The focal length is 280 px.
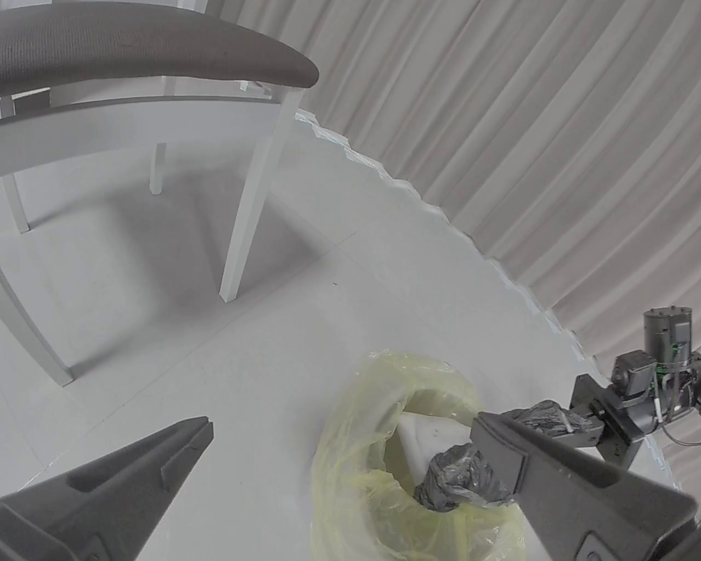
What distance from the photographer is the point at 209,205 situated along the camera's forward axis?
68.3cm

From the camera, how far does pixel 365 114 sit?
1259 millimetres

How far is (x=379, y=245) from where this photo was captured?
0.930m

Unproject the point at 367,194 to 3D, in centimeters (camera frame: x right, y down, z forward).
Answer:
(7.3, -35.3, 113.5)

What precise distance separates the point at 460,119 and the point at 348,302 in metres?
0.979

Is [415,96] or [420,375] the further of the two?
[415,96]

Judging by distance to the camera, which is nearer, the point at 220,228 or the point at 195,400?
the point at 195,400

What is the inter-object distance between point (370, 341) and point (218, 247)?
0.419 metres

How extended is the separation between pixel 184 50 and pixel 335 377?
55.1cm

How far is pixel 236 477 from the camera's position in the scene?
0.357 m

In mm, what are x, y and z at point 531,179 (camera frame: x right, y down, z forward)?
(774, -426, 1054)

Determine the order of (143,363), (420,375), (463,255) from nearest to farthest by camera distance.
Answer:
(420,375)
(143,363)
(463,255)

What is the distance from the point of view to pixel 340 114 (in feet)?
4.293

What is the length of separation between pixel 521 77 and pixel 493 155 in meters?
0.346

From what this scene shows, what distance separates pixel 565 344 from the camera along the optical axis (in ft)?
3.962

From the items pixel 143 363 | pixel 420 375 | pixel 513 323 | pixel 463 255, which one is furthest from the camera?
pixel 463 255

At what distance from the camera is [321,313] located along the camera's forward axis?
2.098 ft

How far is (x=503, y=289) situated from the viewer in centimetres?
119.0

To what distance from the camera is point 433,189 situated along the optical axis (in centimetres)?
126.1

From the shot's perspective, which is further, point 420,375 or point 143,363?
point 143,363

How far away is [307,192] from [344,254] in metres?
0.286

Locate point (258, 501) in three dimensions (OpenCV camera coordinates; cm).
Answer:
(-13.5, 33.5, 34.8)

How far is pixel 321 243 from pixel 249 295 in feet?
0.948
